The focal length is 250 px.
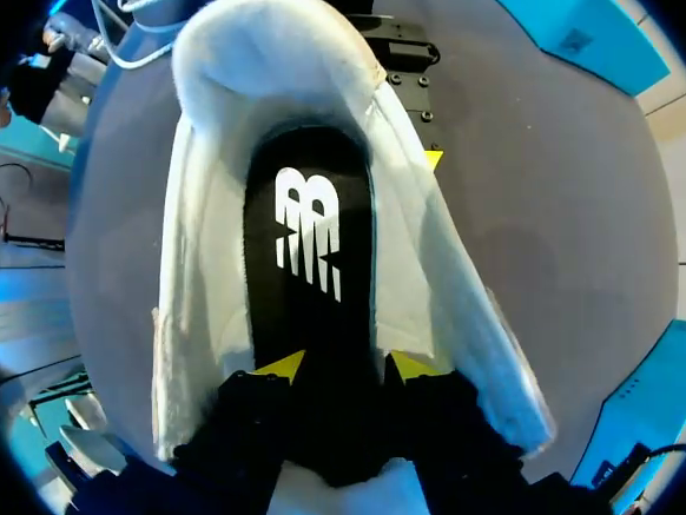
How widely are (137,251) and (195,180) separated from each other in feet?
0.511

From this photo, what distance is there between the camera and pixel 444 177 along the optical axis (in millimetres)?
142

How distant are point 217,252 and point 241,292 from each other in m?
0.024

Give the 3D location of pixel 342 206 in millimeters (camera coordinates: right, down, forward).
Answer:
(0, -22, 105)

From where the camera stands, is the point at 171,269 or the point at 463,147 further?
the point at 463,147

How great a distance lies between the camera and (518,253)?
0.137m

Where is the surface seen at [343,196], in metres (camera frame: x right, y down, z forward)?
(0.000, -0.026, 0.105)

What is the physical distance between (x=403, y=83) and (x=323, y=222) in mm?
80

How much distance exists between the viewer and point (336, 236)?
10.6 centimetres

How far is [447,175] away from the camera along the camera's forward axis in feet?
0.464

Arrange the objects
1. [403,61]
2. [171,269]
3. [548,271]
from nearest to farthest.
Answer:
1. [171,269]
2. [403,61]
3. [548,271]

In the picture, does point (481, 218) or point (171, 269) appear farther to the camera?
point (481, 218)

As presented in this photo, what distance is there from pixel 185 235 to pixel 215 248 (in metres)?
0.020

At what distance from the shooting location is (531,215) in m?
0.136

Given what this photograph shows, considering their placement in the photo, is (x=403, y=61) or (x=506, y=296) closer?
(x=403, y=61)

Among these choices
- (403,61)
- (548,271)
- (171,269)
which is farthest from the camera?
(548,271)

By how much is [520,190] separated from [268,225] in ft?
0.537

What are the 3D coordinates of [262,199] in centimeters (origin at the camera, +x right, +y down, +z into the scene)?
(-3.6, -2.6, 10.6)

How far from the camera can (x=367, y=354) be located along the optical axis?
0.113m

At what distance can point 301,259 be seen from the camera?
0.354 feet

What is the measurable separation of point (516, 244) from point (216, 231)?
17.3cm

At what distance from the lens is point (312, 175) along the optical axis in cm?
10.5

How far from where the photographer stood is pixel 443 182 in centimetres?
14.2
